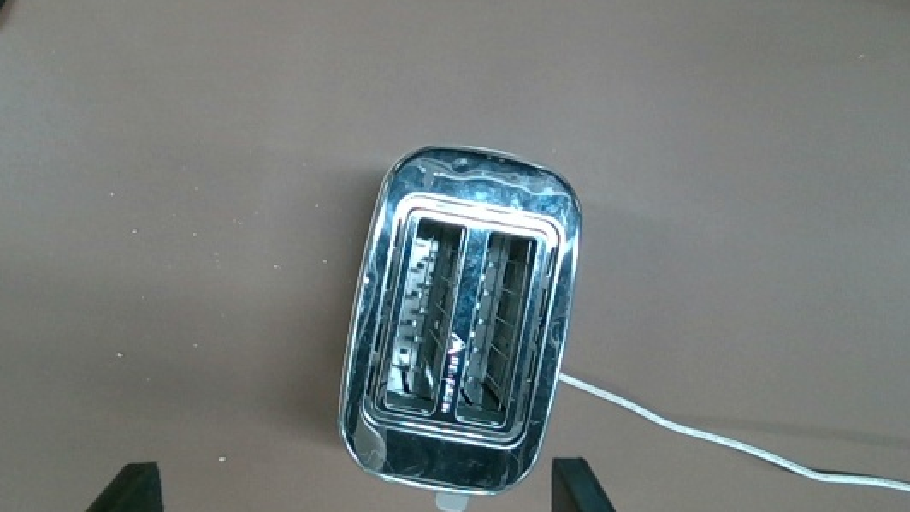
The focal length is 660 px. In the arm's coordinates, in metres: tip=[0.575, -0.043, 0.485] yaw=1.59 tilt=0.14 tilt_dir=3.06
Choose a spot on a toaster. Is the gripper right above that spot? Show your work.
Toaster: at (460, 314)
Going straight down, the gripper lands at: (375, 325)
Offset right in the image ≈ 0.061 m
Offset up in the image ≈ 0.008 m
Image right, in the arm's axes = (cos(yaw), sin(yaw)) = (cos(1.59), sin(1.59)) = (-0.019, 1.000)
Image up, in the arm's axes = (-sin(yaw), cos(yaw)) = (-1.000, -0.019)
Move = offset right · image right + offset up · image up = 0.061 · (-0.019, 1.000) + 0.008 · (-1.000, -0.019) = (-0.009, 0.061) m
Goal = tip + move = (0.575, -0.043) + (-0.009, 0.061) = (0.566, 0.018) m
Length of the move = √((-0.009)² + 0.061²) = 0.062 m
Lined up (within 0.02 m)? 0.062 ≥ 0.02, so no
